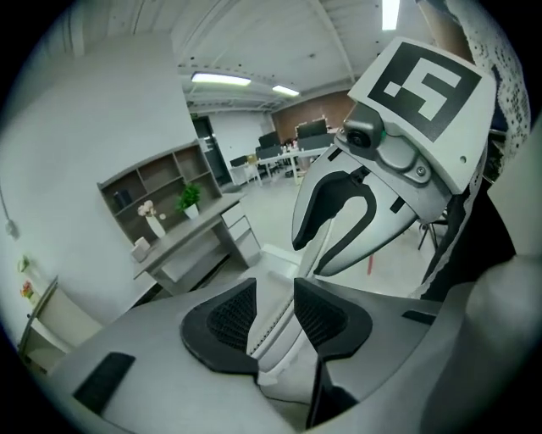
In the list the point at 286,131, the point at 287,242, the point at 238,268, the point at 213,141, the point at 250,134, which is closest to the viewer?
the point at 238,268

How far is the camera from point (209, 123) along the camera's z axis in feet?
10.635

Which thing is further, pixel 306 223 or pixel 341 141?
pixel 306 223

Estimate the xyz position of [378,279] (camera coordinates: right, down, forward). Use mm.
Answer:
(805, 483, 764)

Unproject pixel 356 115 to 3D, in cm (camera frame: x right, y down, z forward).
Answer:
(5.5, -6.7, 6.3)

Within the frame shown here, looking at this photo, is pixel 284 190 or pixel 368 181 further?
pixel 284 190

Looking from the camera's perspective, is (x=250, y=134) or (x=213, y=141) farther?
(x=250, y=134)

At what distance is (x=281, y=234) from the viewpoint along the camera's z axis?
1658 millimetres

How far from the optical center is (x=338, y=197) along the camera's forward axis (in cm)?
13.3

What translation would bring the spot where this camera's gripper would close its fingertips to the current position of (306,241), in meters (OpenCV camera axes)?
(0.028, -0.027, 0.023)

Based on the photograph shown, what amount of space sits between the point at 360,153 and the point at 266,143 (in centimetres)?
335.3

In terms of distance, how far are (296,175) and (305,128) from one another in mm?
1042

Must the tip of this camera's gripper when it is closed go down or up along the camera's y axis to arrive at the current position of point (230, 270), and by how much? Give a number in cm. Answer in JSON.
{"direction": "down", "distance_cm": 53.4}

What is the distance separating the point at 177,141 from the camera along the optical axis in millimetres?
902

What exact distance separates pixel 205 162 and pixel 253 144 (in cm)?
435.7

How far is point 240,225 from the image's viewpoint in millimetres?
1102

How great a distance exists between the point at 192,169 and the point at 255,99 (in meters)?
4.121

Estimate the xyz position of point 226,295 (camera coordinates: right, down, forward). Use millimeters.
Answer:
(-32, 53, 76)

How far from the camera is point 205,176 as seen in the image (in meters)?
1.127

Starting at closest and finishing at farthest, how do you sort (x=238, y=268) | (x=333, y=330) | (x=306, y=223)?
(x=333, y=330), (x=306, y=223), (x=238, y=268)

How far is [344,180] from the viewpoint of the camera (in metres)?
0.109

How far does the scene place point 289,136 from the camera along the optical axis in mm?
5061

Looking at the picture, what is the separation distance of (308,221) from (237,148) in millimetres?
4944

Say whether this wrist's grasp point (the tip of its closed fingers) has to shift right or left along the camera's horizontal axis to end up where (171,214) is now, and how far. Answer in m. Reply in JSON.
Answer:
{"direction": "left", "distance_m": 0.917}

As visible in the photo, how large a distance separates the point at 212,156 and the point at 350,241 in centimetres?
451.5

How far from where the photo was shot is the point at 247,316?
0.292 feet

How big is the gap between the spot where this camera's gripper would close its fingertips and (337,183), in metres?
0.103
